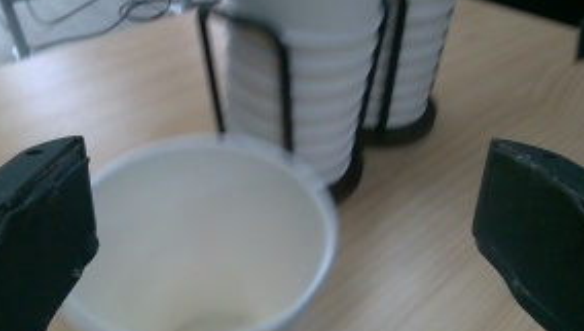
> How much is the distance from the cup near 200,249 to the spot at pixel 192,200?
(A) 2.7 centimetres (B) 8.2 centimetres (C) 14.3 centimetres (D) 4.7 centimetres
(A)
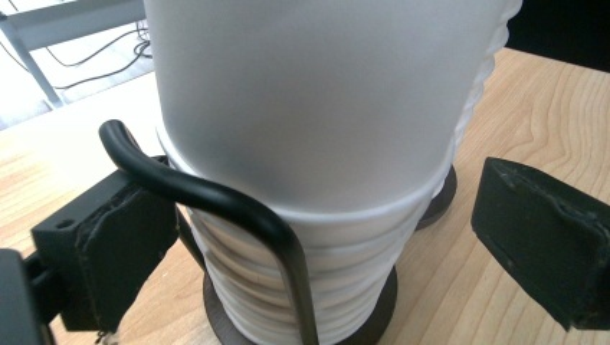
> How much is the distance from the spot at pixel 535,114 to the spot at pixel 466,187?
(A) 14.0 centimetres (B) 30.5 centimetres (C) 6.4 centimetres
(A)
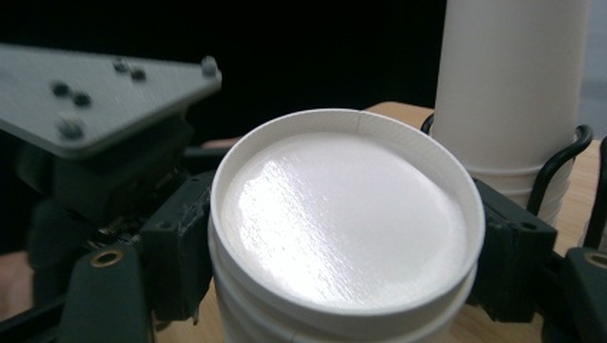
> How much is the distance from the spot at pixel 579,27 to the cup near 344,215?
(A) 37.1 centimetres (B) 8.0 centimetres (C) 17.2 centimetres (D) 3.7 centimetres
(C)
